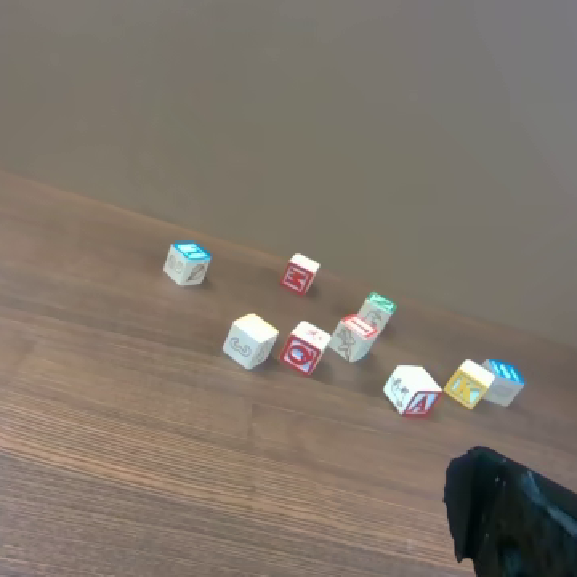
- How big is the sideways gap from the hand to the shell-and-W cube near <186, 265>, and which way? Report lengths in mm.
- 27 millimeters left
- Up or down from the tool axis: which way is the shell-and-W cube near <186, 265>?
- down
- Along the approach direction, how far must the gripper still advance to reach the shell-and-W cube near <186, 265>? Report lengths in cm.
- roughly 38.5 centimeters
